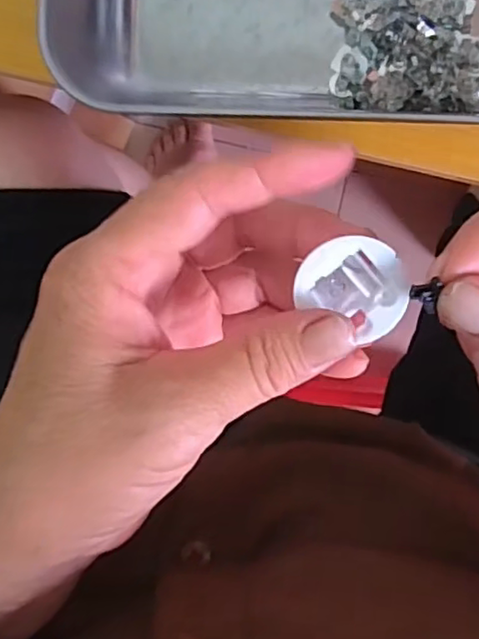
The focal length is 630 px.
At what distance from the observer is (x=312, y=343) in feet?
0.57

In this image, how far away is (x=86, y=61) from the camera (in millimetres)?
253

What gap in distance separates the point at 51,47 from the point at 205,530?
0.636 ft

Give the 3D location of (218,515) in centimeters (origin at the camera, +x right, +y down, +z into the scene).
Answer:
(-0.6, 7.6, 26.6)

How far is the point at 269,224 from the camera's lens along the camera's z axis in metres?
0.19

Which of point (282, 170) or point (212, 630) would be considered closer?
point (282, 170)

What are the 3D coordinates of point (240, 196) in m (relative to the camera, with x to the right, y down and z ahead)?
(0.001, -0.035, 0.173)

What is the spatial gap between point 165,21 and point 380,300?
17.9cm

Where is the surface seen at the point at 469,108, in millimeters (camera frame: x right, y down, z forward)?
(102, -94, 257)

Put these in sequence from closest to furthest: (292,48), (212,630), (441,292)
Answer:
(441,292) < (212,630) < (292,48)

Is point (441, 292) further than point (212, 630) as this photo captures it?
No

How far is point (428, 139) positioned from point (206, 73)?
0.10 metres

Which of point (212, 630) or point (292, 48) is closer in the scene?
point (212, 630)

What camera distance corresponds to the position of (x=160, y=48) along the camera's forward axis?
28.0 cm

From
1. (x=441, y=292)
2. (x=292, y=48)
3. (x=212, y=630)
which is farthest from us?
(x=292, y=48)

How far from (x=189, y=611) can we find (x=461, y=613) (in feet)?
0.28

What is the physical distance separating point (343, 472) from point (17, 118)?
26.3 centimetres

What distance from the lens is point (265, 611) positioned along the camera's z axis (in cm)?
20.6

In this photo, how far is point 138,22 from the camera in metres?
0.28

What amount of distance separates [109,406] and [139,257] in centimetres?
4.0

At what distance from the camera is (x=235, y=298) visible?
0.693ft

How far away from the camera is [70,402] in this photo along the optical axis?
0.17m

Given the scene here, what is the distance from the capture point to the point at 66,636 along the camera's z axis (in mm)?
217
